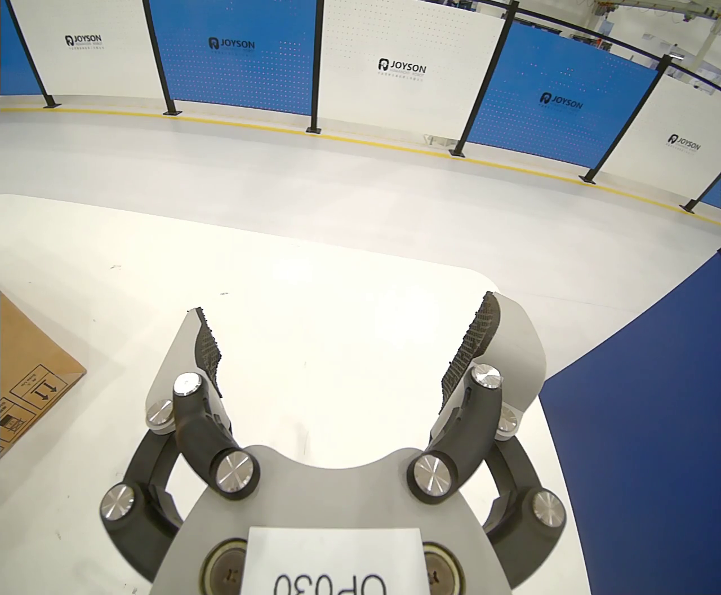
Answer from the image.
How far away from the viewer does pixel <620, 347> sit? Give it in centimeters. Roughly 48.5 cm.
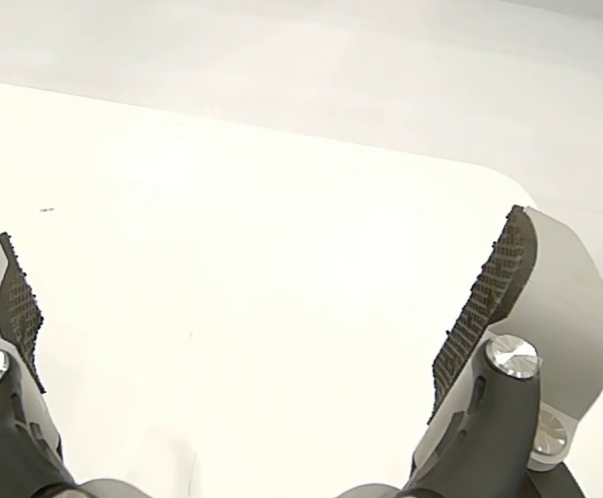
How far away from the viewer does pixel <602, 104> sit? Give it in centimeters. Roughly 186.3 cm.
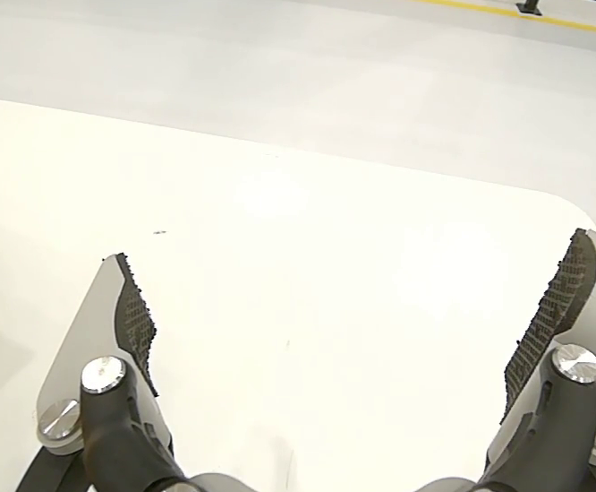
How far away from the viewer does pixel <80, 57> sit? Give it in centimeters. Roughly 183.0 cm.
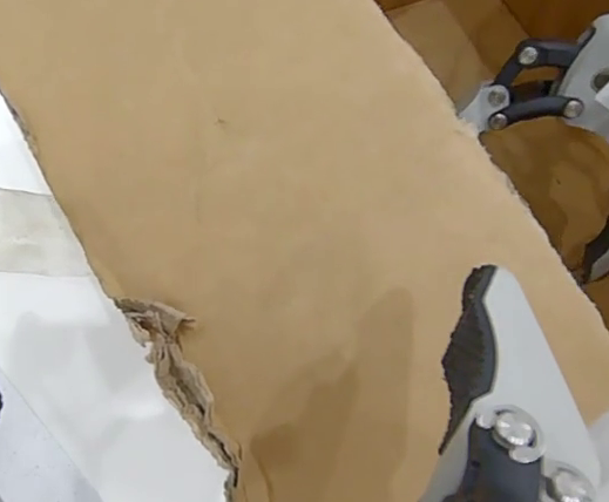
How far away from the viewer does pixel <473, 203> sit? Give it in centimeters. Roughly 17.5 cm.
